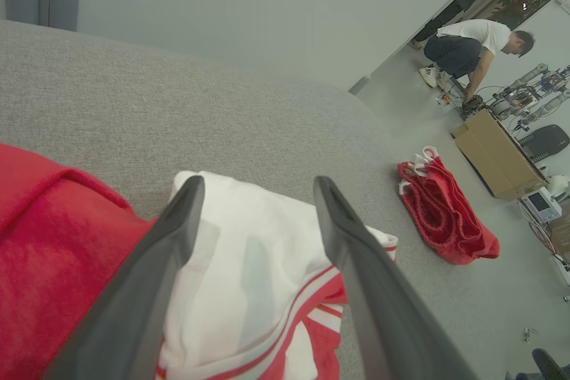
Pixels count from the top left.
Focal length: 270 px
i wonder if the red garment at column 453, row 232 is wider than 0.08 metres No.
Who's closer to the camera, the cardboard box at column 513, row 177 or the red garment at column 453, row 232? The red garment is closer to the camera.
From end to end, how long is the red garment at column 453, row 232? 0.135 metres.
